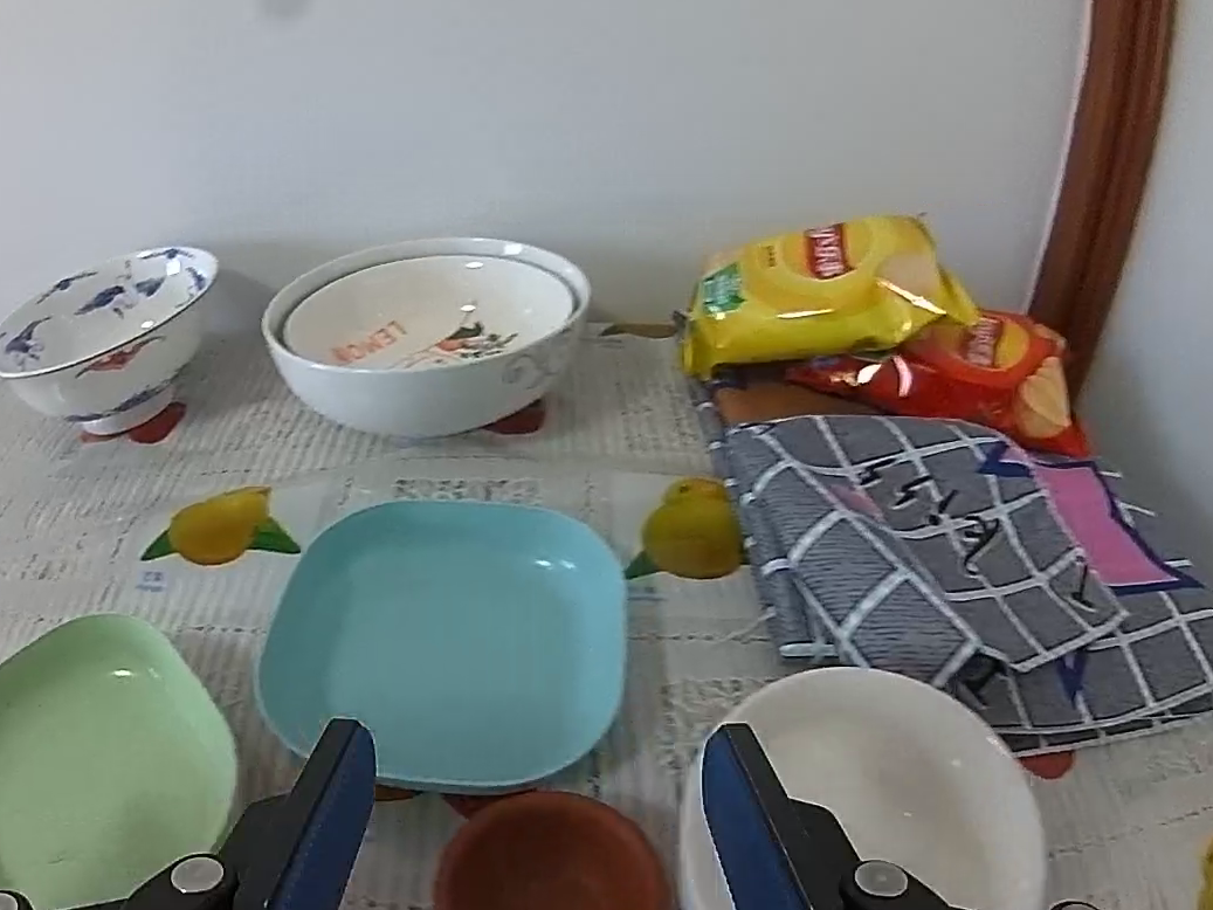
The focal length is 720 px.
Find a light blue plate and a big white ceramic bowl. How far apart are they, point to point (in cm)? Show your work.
Light blue plate: pixel (469, 631), depth ≈ 31.0 cm
Big white ceramic bowl: pixel (131, 356), depth ≈ 36.9 cm
Difference across the image ≈ 26.2 cm
Depth difference = 36.9 - 31.0 = 5.9 cm
Distance = √(difference across the image² + depth difference²) = √(26.2² + 5.9²) = 26.9 cm
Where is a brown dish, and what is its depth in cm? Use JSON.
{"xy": [555, 904], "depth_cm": 21.5}
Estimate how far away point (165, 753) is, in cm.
25.3
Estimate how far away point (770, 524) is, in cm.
31.7
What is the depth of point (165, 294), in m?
0.47
